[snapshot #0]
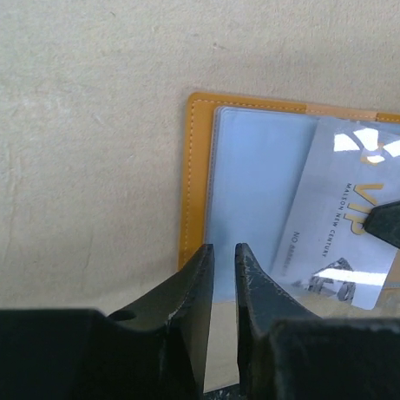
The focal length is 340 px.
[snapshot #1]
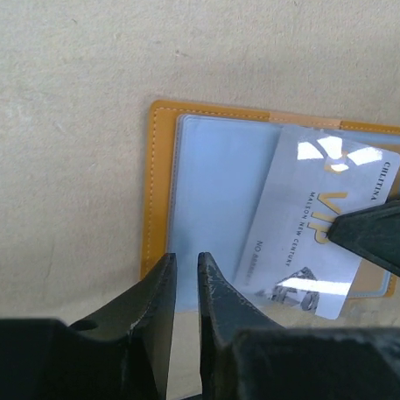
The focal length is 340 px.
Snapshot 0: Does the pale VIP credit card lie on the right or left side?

right

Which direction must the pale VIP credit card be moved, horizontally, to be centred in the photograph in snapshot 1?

left

